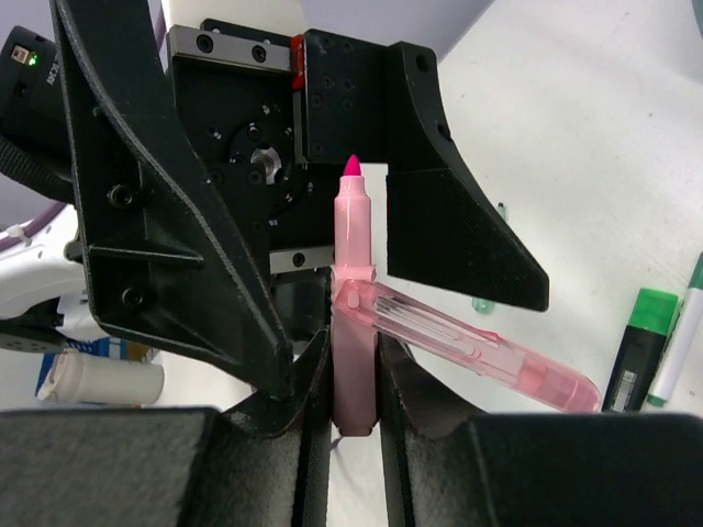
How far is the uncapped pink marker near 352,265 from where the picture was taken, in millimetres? That's 116 mm.
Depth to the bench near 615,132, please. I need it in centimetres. Roughly 40.1 cm from the viewpoint.
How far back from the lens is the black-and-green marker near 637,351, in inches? Roughly 12.9 in from the viewpoint.
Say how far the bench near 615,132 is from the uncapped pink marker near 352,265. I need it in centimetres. Close to 39.5 cm.
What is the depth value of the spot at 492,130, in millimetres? About 498 mm.
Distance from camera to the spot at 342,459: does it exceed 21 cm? Yes.
